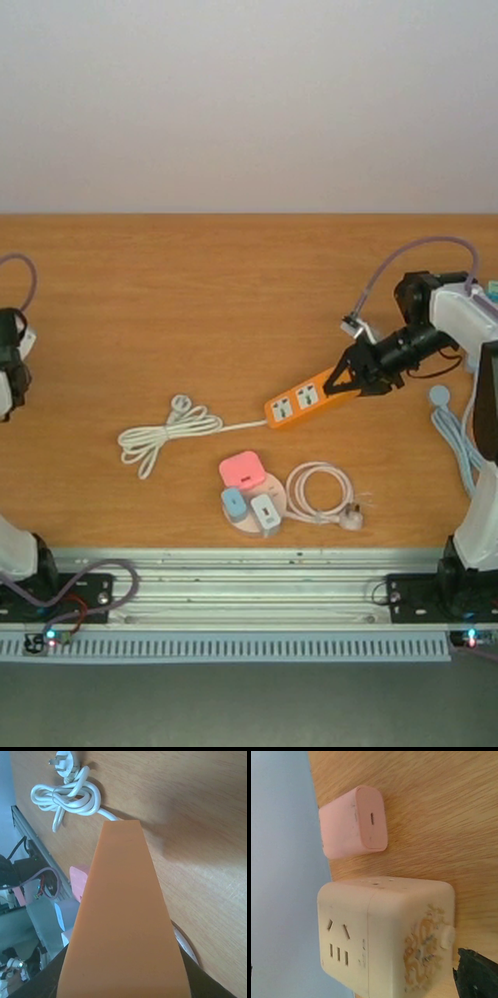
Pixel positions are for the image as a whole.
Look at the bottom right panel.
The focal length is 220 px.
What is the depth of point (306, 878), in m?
0.24
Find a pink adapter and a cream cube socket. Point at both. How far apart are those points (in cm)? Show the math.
Pink adapter: pixel (355, 823), depth ≈ 13.6 cm
Cream cube socket: pixel (385, 941), depth ≈ 8.8 cm
Offset in the image plane ≈ 6.2 cm
Depth offset = 13.6 - 8.8 = 4.8 cm
Straight-line distance = √(offset in the image plane² + depth offset²) = √(6.2² + 4.8²) = 7.8 cm
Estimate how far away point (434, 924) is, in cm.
10.3
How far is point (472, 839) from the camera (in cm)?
11.3
